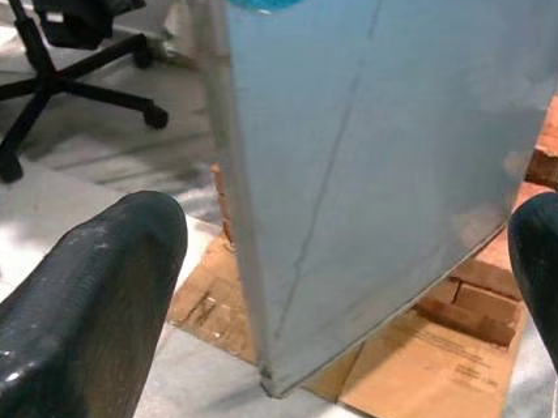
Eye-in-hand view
Work out how far the surface at (139, 254) is from the camera's viewpoint. Answer in inches. Round it. Use a full sentence.
Answer: Seen from the camera, the surface at (139, 254) lies at a depth of 3 in.
What's the 3D distance the brown cardboard sheet near (420, 383) to the surface at (323, 263)? Answer in inches. Round it. Use a full sentence.
Answer: From the brown cardboard sheet near (420, 383) to the surface at (323, 263) it is 18 in.
What depth does the camera see the surface at (12, 162) at? Answer in inches. Round it. Use a full sentence.
Answer: The distance between the lens and the surface at (12, 162) is 50 in.
Which is the more distant of the surface at (323, 263) and the brown cardboard sheet near (420, 383)? Use a full sentence.
Answer: For the surface at (323, 263) versus the brown cardboard sheet near (420, 383), the deeper object is the brown cardboard sheet near (420, 383).
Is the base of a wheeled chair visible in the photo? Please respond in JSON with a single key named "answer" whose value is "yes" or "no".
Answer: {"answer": "yes"}
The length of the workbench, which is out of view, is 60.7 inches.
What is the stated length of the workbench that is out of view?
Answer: 60.7 inches
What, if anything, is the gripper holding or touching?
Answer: The gripper does not appear to be holding or touching anything, as a large grey panel is visible between its open fingers without evident contact.
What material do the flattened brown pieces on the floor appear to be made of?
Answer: They appear to be made of cardboard.
